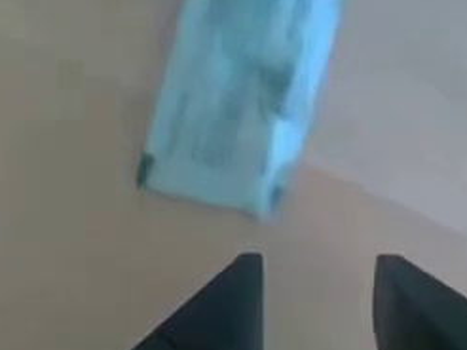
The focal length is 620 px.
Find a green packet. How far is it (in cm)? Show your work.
Location: (261, 6)
Opposite edges: (169, 57), (315, 97)
Apparent size = sqrt((315 - 169)^2 + (97 - 57)^2) = 151 px
Real size: about 3.2 cm
Depth = focal length * real size / apparent size = 620 * 3.2 / 151 = 13.1 cm
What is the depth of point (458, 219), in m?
0.140
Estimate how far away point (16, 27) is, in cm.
11.9
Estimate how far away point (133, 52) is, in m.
0.124
